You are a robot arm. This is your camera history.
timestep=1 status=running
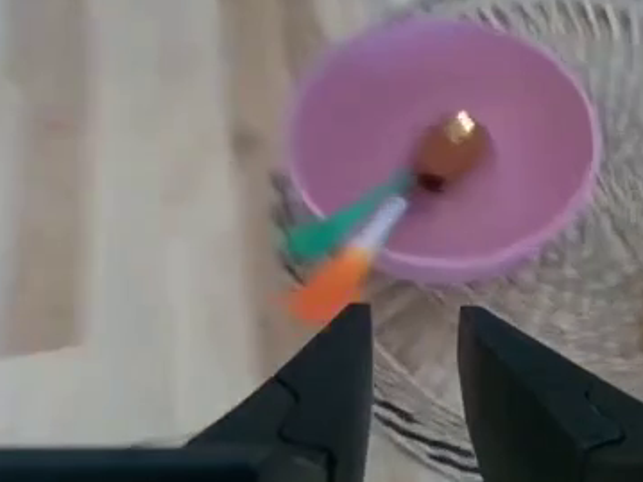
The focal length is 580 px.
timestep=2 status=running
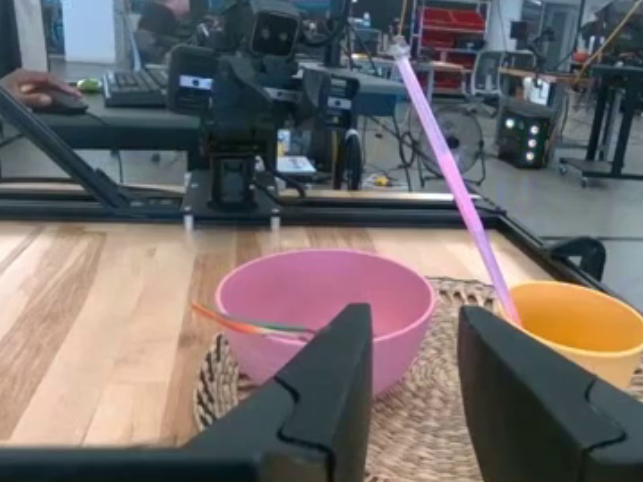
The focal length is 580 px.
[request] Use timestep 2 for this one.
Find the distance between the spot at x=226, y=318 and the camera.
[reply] I'd estimate 35.7 cm.
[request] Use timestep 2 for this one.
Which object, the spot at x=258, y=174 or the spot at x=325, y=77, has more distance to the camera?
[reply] the spot at x=258, y=174
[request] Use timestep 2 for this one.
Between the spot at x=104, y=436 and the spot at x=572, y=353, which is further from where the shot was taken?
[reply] The spot at x=104, y=436 is the more distant one.
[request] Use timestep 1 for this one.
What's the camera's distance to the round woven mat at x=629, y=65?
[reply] Estimated at 38.5 cm.
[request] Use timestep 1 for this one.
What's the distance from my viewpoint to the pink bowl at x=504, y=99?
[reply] About 31.8 cm from the camera.
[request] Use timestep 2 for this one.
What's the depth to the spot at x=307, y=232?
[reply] Estimated at 76.9 cm.
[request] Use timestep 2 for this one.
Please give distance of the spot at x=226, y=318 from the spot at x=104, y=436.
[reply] Approximately 10.8 cm.
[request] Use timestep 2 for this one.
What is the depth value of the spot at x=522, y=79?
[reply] I'd estimate 515.7 cm.
